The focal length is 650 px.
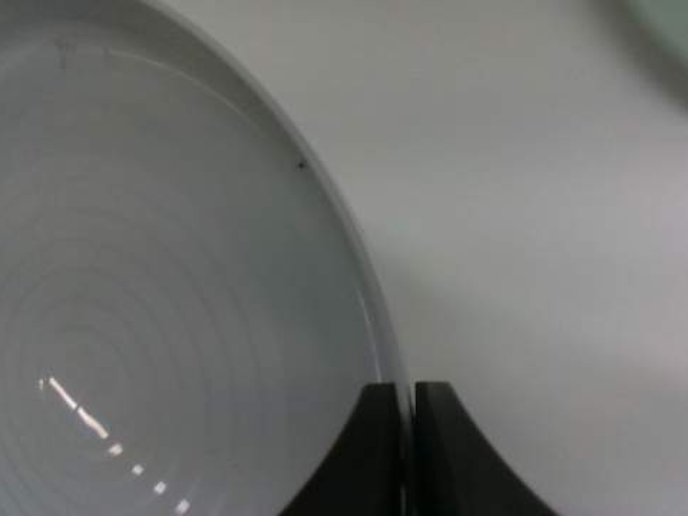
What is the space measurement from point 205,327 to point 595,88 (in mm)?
152

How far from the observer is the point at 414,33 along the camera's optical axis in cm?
23.4

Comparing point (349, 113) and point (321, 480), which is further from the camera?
point (349, 113)

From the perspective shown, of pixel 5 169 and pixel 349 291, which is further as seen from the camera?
pixel 349 291

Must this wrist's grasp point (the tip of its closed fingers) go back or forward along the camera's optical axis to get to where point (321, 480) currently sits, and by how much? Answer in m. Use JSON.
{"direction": "back", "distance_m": 0.035}

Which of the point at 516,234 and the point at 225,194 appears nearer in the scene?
the point at 225,194

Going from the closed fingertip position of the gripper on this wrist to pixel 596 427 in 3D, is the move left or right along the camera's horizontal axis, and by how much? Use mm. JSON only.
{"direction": "right", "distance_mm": 66}

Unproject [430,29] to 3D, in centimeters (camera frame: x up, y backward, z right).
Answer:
(8.3, -23.3, 3.1)

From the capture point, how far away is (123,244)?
14.6cm

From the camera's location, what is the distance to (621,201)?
20.6cm

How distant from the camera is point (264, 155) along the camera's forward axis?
0.456 feet

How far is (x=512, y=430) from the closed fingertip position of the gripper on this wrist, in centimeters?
10.2

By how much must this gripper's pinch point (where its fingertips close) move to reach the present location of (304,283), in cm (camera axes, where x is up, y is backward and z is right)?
(2.6, -2.0, -2.3)

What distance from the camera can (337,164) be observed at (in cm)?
23.5

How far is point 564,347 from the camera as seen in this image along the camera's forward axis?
207 millimetres

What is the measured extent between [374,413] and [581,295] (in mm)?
129

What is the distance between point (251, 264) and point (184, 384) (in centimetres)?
3.1

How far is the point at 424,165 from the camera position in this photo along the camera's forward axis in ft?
0.740

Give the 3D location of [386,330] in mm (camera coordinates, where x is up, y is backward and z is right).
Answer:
(-25, -219, 14)

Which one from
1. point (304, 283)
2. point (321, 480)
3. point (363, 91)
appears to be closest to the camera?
point (321, 480)

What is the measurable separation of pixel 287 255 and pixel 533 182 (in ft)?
0.362

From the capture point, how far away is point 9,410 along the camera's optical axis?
15.6 centimetres

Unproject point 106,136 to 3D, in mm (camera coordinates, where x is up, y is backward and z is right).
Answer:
(26, -146, -51)

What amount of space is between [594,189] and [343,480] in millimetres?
160

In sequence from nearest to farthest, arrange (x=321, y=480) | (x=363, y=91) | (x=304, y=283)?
1. (x=321, y=480)
2. (x=304, y=283)
3. (x=363, y=91)

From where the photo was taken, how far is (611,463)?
0.199m

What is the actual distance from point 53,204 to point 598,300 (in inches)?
6.24
